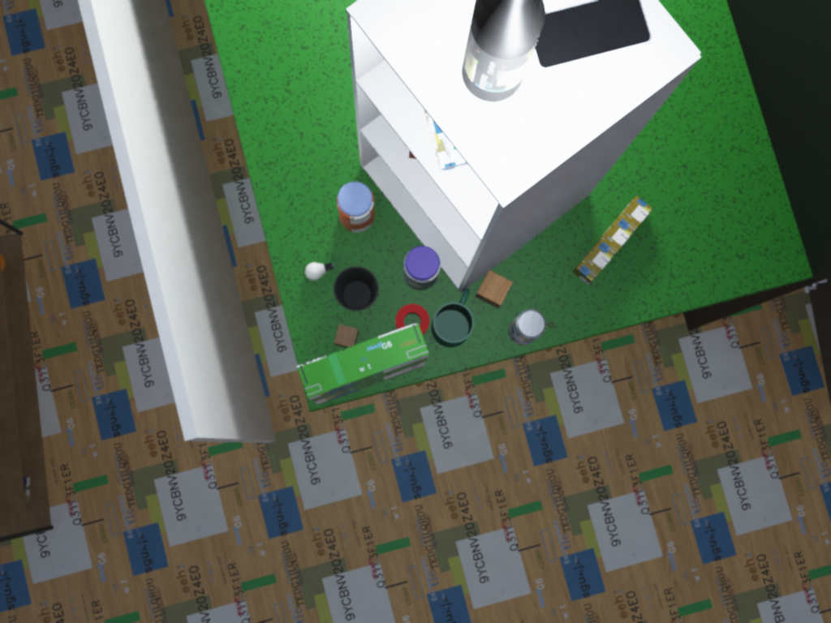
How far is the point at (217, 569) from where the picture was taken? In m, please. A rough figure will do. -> Approx. 2.8 m.
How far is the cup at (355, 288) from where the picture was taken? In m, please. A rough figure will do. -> Approx. 2.1 m.
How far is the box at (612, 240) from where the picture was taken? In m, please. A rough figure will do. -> Approx. 2.0 m.
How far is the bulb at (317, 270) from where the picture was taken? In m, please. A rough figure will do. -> Approx. 2.0 m.
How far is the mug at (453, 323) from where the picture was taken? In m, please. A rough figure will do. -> Approx. 2.0 m.
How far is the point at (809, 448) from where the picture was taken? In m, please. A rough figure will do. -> Approx. 2.9 m.
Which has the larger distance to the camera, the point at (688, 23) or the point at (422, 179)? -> The point at (688, 23).
